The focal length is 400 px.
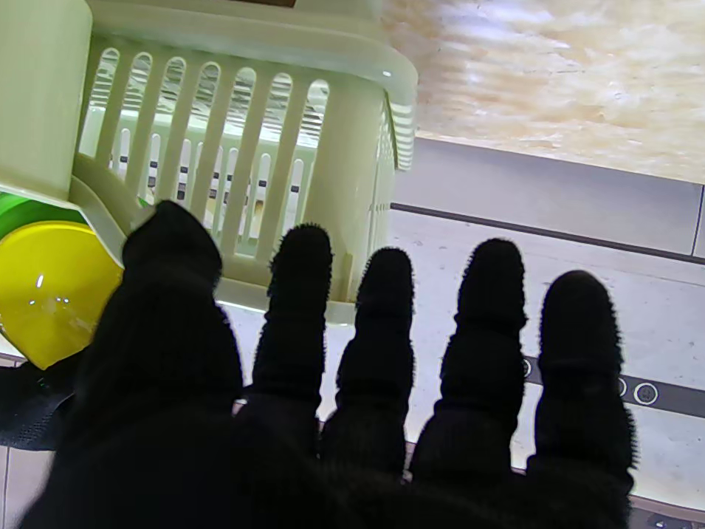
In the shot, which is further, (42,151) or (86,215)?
(86,215)

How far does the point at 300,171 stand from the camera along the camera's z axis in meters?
0.22

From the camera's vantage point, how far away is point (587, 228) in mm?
521

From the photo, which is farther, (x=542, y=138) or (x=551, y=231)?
(x=551, y=231)

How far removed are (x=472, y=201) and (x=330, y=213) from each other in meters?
0.38

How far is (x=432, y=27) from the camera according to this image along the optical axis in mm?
271

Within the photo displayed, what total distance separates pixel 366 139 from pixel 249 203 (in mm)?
73

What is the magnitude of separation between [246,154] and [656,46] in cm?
24.7

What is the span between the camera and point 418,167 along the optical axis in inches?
21.81

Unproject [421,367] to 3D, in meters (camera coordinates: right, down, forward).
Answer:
(0.096, 0.144, 0.556)

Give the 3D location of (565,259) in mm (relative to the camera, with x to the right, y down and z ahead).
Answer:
(287, -7, 526)

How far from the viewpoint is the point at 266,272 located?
212 mm

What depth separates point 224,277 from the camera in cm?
21.1

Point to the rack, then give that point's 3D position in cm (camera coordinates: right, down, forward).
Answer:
(336, 168), at (-0.8, -5.1, 21.7)

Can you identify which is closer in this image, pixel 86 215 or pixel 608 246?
pixel 86 215

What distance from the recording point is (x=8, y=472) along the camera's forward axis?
669 millimetres

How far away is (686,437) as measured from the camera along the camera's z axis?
510 mm

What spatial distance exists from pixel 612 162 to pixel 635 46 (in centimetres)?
24.9

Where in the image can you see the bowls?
(49, 287)
